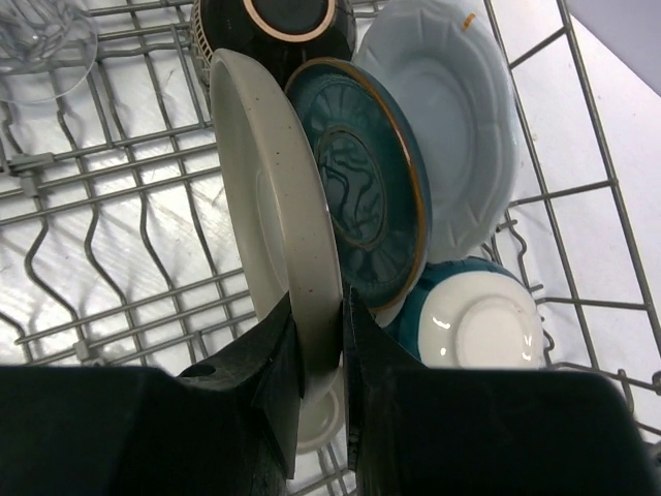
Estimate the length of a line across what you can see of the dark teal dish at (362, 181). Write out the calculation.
Real size ≈ 11.6 cm
Edges: (334, 59), (406, 294)
Apparent size = √((406 - 334)² + (294 - 59)²) = 246 px
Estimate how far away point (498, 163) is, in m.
0.182
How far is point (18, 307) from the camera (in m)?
0.243
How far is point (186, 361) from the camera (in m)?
0.264
